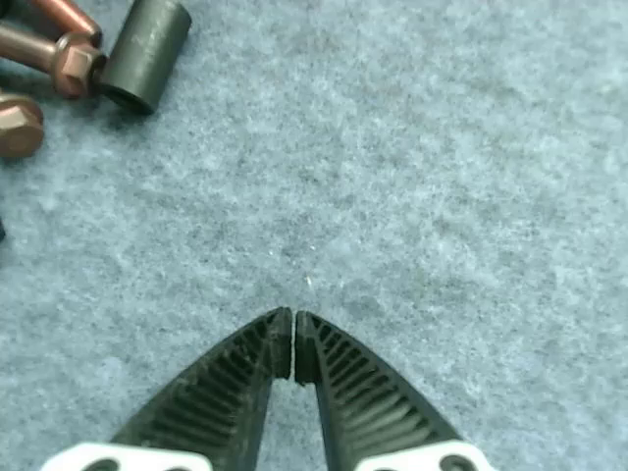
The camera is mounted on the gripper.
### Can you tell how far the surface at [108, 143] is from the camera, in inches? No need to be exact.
6 inches

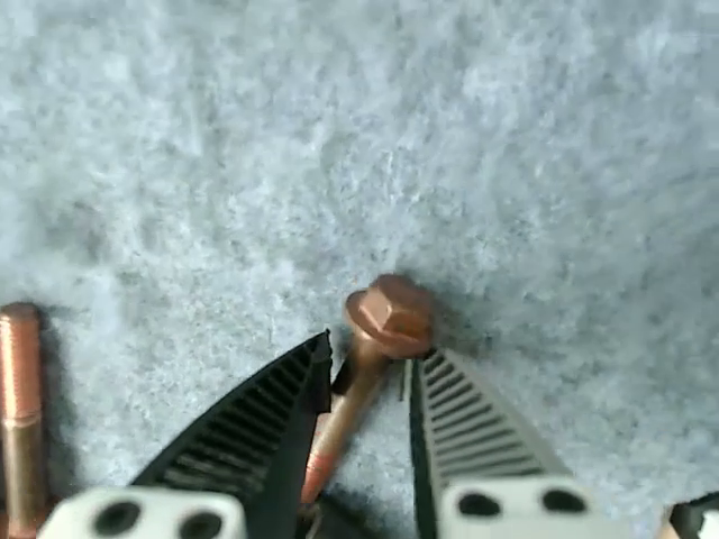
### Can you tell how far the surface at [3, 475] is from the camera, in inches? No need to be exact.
6 inches

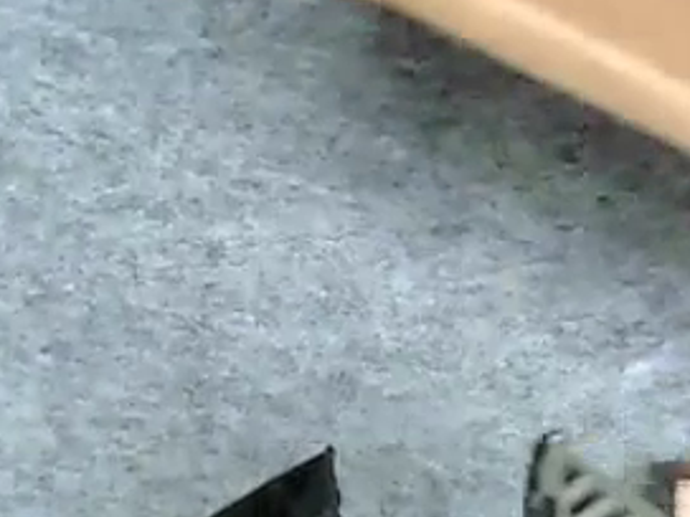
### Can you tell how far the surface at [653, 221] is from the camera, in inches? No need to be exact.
6 inches

